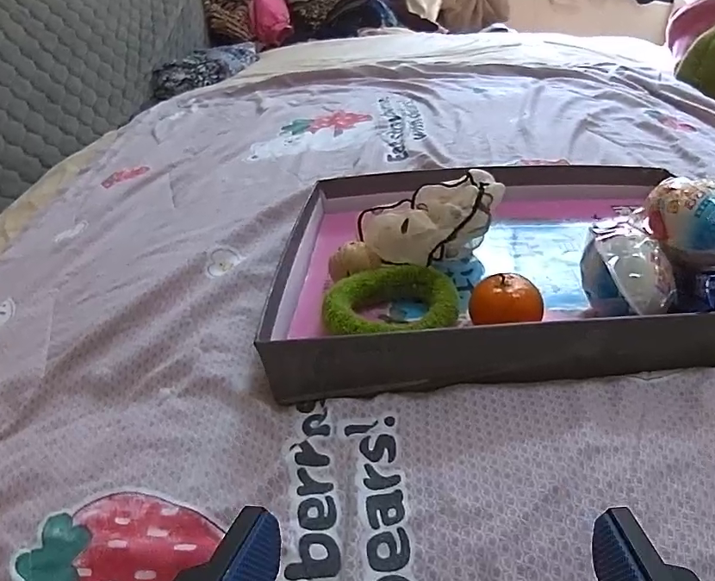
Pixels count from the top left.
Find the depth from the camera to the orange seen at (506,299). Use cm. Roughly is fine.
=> 26 cm
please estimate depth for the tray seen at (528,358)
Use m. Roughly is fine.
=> 0.24 m
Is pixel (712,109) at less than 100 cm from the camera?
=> yes
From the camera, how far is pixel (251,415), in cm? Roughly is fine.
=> 25 cm
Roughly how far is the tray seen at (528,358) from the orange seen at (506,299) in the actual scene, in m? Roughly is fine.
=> 0.03 m
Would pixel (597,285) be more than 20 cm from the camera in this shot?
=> yes
